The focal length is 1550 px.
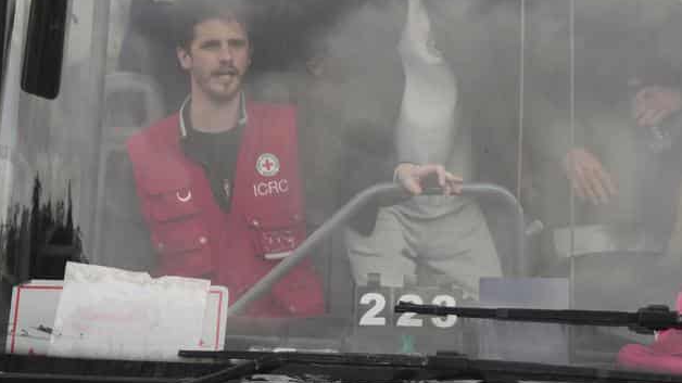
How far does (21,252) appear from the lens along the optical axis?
11.4 ft

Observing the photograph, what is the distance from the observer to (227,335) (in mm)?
3215

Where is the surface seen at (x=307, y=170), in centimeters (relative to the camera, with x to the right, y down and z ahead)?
(-7, -5, 340)

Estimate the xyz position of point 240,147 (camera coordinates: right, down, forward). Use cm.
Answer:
(-22, -10, 345)

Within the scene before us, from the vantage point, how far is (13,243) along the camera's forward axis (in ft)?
11.4

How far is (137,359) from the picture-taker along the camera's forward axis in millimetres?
3202

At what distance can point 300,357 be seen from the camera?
3.09 m

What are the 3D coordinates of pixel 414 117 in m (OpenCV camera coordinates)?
(0.16, -0.16, 3.41)

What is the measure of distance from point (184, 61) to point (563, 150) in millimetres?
874

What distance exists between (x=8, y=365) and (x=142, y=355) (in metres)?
0.34

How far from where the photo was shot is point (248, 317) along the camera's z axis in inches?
128

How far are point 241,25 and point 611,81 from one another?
828 mm

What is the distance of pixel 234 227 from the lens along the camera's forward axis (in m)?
3.37

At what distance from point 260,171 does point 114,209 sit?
0.34 meters

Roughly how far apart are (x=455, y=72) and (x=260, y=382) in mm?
830

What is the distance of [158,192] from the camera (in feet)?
11.3

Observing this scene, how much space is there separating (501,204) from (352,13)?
21.8 inches

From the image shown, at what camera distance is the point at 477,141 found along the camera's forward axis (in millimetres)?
3354
